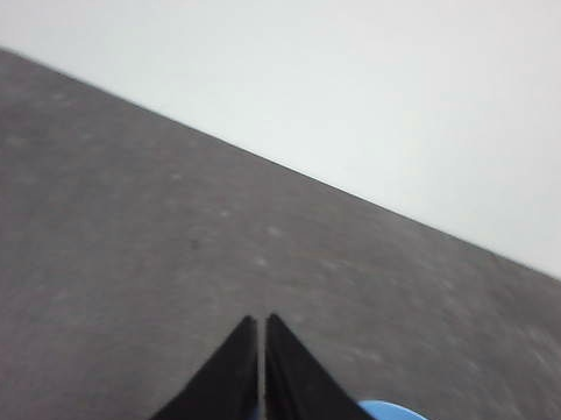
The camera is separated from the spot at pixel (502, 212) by 0.861 m.
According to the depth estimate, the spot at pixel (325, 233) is 0.691 m from the camera.
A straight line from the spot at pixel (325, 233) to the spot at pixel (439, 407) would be 0.256 m long.
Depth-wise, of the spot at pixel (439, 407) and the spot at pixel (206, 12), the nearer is the spot at pixel (439, 407).
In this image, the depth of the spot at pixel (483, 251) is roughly 0.892 m.
